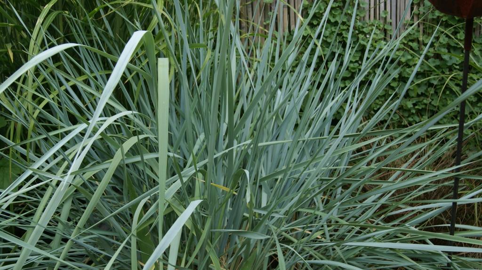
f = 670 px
> Give your best guess for how wide the black metal rod is. Report lengths in centimetres. A rough figure will do.
Maybe 1 cm.
> How far into the scene is the black metal rod, counting from the camera, in centimetres? A rough figure will do.
It's roughly 186 cm from the lens.
